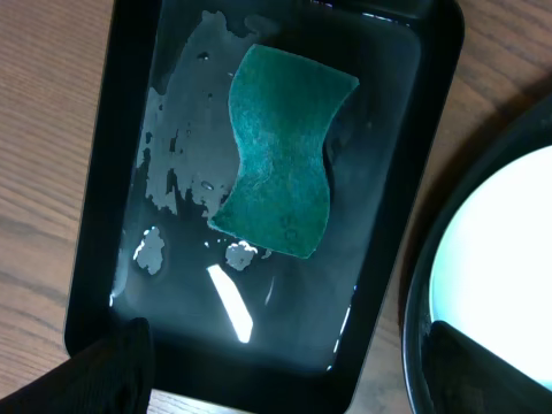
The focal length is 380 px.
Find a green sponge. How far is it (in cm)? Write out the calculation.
Position in the image: (290, 92)
Edges: (258, 245), (300, 57)
Span in pixels = sqrt((300 - 258)**2 + (245 - 57)**2) = 193 px
Physical span ~ 11.3 cm
Depth = focal length * physical span / span in pixels = 380 * 11.3 / 193 = 22.2 cm
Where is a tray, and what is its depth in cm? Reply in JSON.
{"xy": [265, 354], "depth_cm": 27.2}
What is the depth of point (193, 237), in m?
0.259
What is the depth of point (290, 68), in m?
0.213
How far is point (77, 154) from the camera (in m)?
0.254
